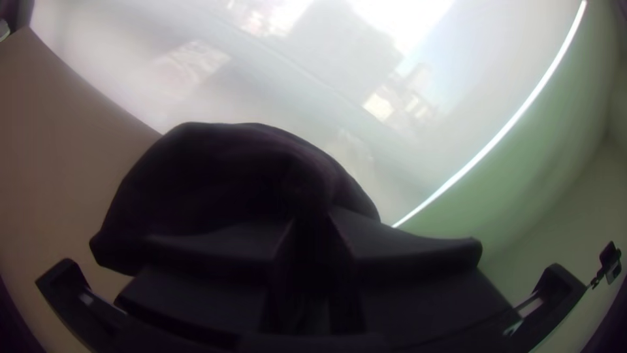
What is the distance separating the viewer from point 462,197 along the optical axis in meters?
0.62

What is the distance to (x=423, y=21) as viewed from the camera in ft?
1.16

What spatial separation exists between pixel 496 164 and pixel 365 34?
57.4 cm

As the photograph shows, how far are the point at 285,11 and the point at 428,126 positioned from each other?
0.40 meters

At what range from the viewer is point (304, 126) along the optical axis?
494mm

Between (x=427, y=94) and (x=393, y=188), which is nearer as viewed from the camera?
(x=427, y=94)

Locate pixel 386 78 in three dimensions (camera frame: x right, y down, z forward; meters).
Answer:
(0.149, -0.146, 0.428)

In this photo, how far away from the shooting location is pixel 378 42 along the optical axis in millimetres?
387

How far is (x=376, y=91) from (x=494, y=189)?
59.8cm

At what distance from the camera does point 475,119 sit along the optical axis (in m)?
0.47

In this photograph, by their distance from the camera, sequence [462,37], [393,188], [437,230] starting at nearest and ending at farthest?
[462,37] < [393,188] < [437,230]

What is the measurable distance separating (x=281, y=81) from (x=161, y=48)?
29.2 centimetres

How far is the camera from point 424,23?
1.168 feet

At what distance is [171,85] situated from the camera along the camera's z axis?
42.7cm

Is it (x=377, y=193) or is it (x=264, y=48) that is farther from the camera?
(x=377, y=193)

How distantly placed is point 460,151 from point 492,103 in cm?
16.4

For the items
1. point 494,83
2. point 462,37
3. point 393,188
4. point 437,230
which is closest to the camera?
point 462,37

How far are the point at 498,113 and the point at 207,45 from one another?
727 mm

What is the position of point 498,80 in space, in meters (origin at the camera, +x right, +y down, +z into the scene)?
(0.463, -0.175, 0.401)

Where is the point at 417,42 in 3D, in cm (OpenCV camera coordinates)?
(20.6, -21.6, 38.0)

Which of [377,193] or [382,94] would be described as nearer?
[382,94]

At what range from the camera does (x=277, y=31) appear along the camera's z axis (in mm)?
378

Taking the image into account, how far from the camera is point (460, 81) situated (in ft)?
1.37
